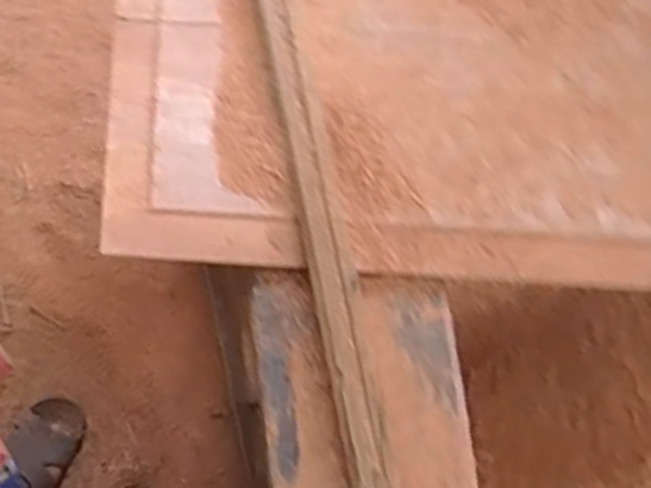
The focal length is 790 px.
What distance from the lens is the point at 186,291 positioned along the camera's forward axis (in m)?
1.355

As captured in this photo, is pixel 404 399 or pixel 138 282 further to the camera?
pixel 138 282

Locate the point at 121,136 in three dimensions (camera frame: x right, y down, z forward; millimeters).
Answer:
(-186, -99, 699)

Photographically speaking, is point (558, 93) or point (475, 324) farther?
point (475, 324)

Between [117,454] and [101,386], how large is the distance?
11.8cm

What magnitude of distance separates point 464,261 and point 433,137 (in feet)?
0.388

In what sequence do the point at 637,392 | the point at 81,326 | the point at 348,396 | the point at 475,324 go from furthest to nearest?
the point at 81,326 > the point at 475,324 > the point at 637,392 > the point at 348,396

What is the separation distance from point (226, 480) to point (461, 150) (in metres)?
0.733

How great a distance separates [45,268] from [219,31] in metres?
0.754

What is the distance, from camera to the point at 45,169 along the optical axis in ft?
4.624

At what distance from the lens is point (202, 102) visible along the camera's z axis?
28.64 inches

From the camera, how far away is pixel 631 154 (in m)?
0.811

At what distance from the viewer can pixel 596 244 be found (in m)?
0.779

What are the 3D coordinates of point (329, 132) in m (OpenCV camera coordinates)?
(-0.002, -0.100, 0.736)

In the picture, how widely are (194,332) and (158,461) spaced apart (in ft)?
0.738

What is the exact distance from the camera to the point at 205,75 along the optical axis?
2.418ft

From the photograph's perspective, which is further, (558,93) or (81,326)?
(81,326)

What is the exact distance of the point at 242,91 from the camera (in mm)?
737

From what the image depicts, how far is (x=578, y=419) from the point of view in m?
0.971

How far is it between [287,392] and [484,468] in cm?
37.5

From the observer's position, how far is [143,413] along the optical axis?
4.276ft

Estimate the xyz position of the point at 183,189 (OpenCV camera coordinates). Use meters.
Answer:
(-0.129, -0.049, 0.701)

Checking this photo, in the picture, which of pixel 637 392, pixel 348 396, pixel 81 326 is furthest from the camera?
pixel 81 326
